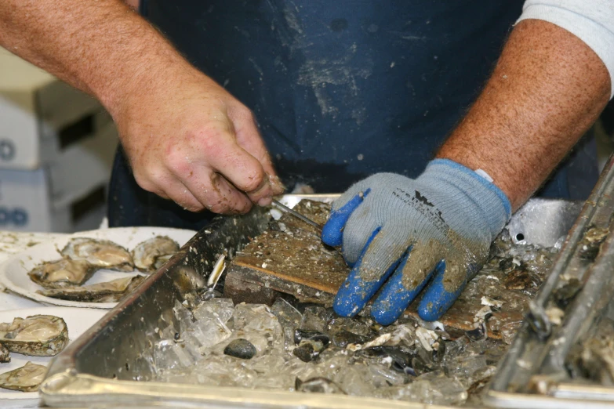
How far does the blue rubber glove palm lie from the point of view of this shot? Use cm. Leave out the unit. 84
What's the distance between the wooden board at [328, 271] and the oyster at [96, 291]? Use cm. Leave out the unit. 26
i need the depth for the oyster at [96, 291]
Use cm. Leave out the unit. 100
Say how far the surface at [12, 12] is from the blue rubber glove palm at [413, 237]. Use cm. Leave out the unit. 48
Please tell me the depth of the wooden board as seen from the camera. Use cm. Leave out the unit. 89
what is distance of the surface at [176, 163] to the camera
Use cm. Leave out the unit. 89
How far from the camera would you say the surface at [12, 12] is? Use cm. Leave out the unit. 101
